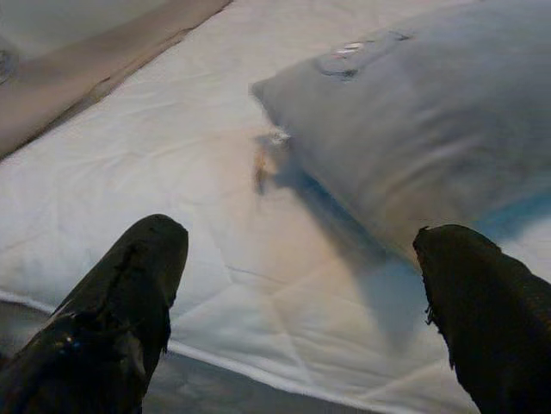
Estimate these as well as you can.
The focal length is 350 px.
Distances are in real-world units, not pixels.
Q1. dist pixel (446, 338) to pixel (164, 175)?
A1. about 349 millimetres

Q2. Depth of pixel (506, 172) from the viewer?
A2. about 229 millimetres

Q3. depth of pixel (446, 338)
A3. about 85 millimetres

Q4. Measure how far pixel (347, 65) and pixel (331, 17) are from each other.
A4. about 642 millimetres

